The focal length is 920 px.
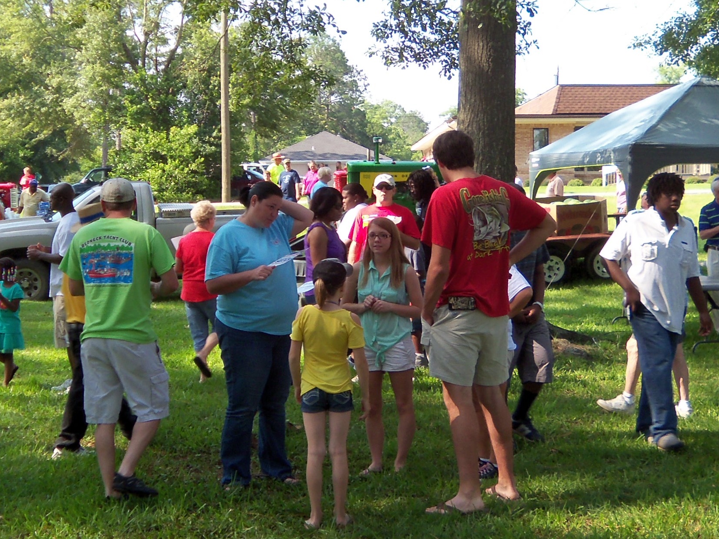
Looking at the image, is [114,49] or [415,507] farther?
[114,49]

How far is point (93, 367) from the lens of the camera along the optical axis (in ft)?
15.5

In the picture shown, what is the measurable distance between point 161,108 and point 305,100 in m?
22.5

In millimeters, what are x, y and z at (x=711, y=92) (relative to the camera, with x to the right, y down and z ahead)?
(4313, -2175, 11160)

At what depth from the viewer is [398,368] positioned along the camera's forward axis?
5324mm

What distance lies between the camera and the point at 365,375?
5086 mm

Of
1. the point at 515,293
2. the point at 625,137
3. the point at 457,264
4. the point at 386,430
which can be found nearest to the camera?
the point at 457,264

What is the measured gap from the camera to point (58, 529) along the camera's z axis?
4.66m

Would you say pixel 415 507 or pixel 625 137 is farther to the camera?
pixel 625 137

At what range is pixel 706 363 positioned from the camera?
28.0 feet

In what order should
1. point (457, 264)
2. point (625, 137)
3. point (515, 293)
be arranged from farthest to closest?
point (625, 137)
point (515, 293)
point (457, 264)

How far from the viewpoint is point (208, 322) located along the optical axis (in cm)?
751

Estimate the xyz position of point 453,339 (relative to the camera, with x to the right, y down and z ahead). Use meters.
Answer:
(0.48, 0.35, 4.61)

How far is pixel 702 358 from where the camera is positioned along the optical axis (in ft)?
28.6

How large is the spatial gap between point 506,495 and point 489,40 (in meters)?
5.53

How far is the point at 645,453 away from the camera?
230 inches

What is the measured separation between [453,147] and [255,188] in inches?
43.7

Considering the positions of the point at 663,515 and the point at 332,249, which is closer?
the point at 663,515

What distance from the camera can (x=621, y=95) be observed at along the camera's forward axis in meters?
48.6

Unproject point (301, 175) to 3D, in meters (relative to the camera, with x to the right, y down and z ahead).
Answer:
(-3.80, -6.18, 60.25)

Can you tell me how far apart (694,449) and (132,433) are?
3.51 meters

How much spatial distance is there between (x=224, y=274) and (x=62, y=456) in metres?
1.94

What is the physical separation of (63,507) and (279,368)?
4.44 ft
